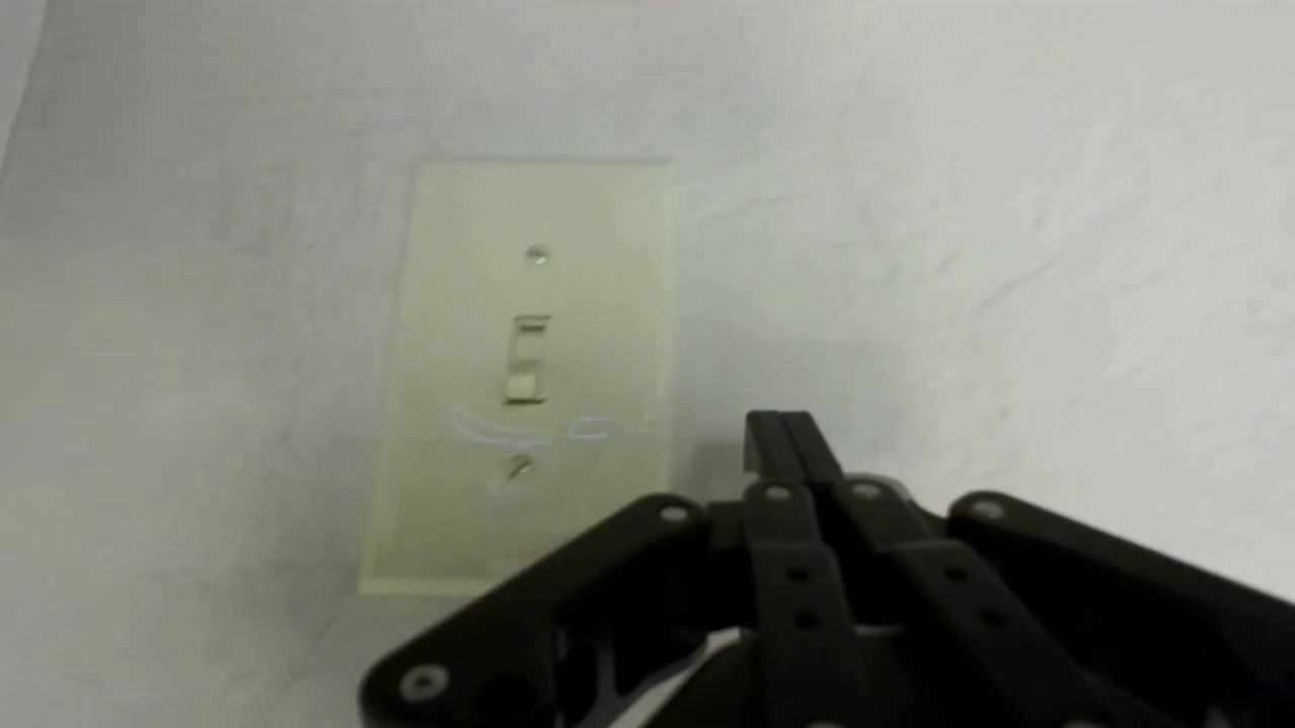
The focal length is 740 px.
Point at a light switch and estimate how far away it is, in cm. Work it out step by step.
Location: (597, 222)
Opposite edges: (388, 373), (672, 381)
Apparent size = sqrt((672 - 388)**2 + (381 - 373)**2) = 284 px
Physical size ~ 8.0 cm
Depth = focal length * physical size / apparent size = 740 * 8.0 / 284 = 20.8 cm
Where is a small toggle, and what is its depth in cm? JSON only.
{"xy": [523, 384], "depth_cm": 20.7}
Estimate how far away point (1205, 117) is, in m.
0.23
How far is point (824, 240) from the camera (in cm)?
21.6
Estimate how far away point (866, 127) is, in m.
0.22
